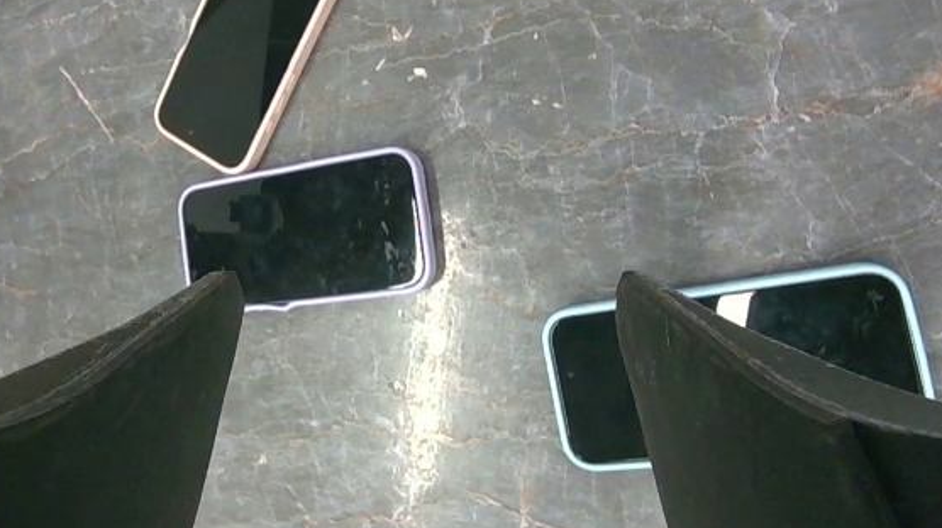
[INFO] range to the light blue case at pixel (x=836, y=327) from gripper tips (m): 0.210
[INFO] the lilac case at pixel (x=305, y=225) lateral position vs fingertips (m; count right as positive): -0.067
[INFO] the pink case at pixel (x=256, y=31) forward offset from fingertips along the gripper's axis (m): 0.232
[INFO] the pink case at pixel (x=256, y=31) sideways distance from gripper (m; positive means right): -0.097
